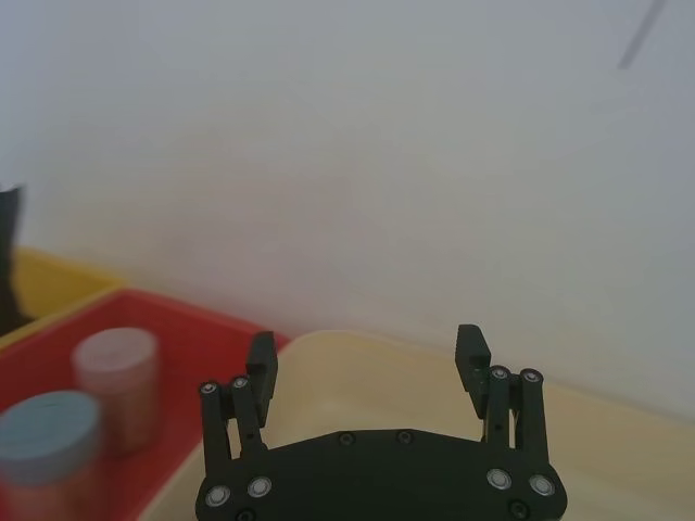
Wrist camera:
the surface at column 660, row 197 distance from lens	0.258 m
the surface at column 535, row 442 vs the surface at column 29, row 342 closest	The surface at column 535, row 442
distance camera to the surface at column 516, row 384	0.149 m
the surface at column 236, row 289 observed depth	0.411 m
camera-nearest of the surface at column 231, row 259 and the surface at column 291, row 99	The surface at column 291, row 99
